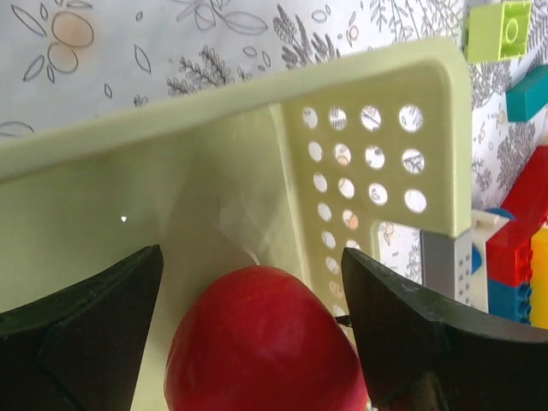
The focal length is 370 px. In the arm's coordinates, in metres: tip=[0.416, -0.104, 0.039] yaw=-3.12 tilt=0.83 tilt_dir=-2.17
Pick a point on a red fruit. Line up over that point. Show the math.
Red fruit: at (263, 342)
Where the gripper would land: (220, 238)
Offset right in the image ≈ -0.012 m (measured parallel to the ground, though from here the point appears right of the landing spot)
Offset up in the image ≈ -0.020 m
Image right, in the arm's axes = (cos(yaw), sin(yaw)) = (cos(-3.12), sin(-3.12)) = (-1.000, -0.022)
Image up, in the arm's axes = (-sin(yaw), cos(yaw)) = (0.022, -1.000)
Move = offset right * image right + offset up * image up = -0.012 * (-1.000, -0.022) + (-0.020) * (0.022, -1.000) = (0.012, 0.020) m
Target = tip + move = (0.416, -0.104) + (0.012, 0.020) = (0.428, -0.084) m
Distance to move = sqrt(0.012^2 + 0.020^2) = 0.023 m
Lined up to begin with (within 0.02 m)? 0.023 >= 0.02, so no
